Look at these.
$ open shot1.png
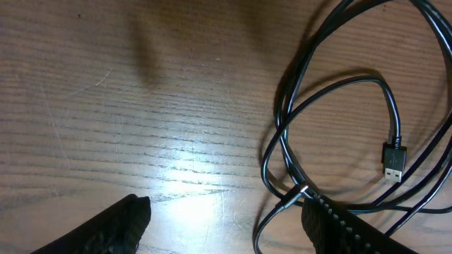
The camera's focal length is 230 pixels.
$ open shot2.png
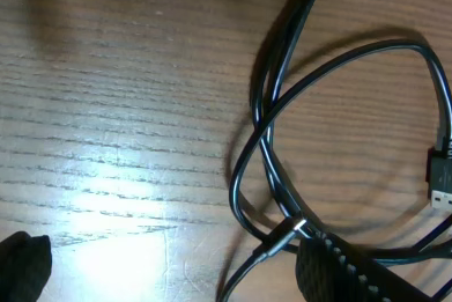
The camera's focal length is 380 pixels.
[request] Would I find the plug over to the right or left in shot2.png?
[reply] Right.
